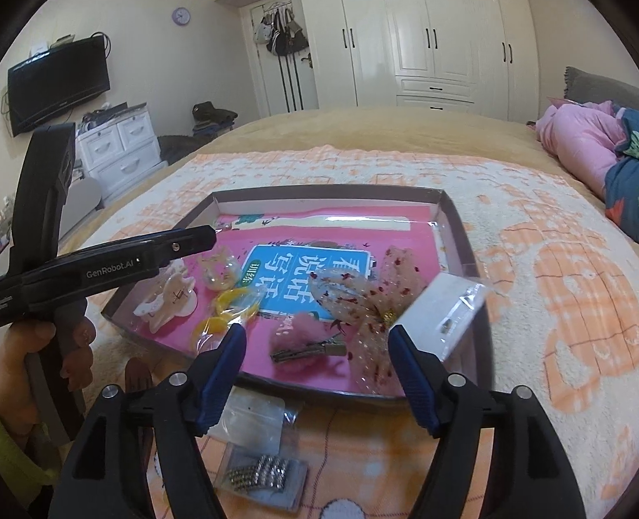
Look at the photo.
Estimate the distance from the camera to the hair bow at (374, 294). I need it in cm. No need to be exact. Tell me briefly.
Maybe 16 cm.
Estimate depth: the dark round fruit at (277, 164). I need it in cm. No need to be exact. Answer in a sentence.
I can't see the dark round fruit here.
Any pink fuzzy hair clip in view?
Yep.
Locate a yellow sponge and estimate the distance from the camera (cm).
I don't see the yellow sponge anywhere in the frame.
Is the surface at (235, 448) less than 7.7 cm from the camera?
Nope.
Quick check: how far is the box at (454, 213) from the surface at (166, 130)? I need it in cm. No need to be exact. Answer in a sentence.
They're about 231 cm apart.
